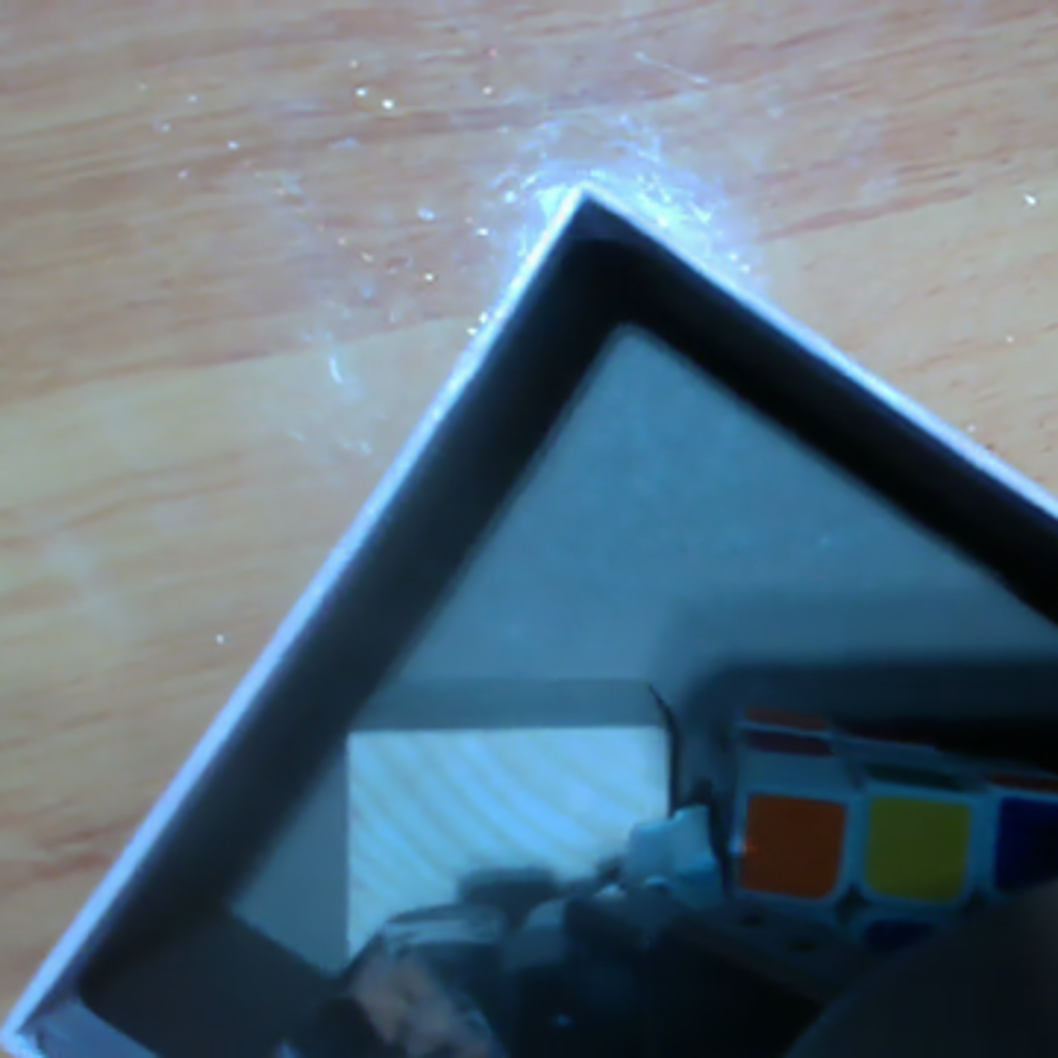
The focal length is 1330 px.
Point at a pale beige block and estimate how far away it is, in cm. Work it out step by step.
Position in the image: (504, 824)
Endpoints: (346, 843), (628, 832)
Apparent size = sqrt((628 - 346)**2 + (843 - 832)**2) = 282 px
Physical size ~ 4.3 cm
Depth = focal length * physical size / apparent size = 1330 * 4.3 / 282 = 20.3 cm
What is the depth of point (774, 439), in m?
0.254
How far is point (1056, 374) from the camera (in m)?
0.259
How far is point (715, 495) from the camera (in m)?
0.255
